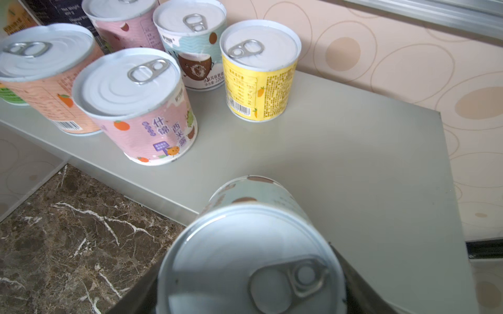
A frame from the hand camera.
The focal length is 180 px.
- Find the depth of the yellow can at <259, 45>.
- 16.3 cm
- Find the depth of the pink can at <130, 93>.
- 12.6 cm
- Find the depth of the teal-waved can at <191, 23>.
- 17.7 cm
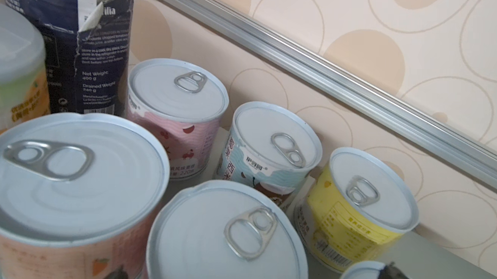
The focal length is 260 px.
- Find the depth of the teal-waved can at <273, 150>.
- 18.4 cm
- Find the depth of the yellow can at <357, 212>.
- 17.0 cm
